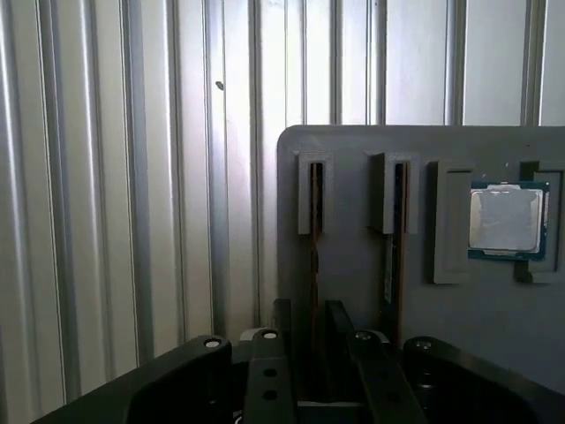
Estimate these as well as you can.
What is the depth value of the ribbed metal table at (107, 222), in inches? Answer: 6.9 inches.
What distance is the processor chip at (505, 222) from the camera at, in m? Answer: 0.161 meters.
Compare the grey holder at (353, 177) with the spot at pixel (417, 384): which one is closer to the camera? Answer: The spot at pixel (417, 384).
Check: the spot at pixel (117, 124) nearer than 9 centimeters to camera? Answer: No.
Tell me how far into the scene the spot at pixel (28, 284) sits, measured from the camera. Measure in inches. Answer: 7.0 inches.
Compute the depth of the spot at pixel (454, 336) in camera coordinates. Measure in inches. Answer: 6.9 inches.
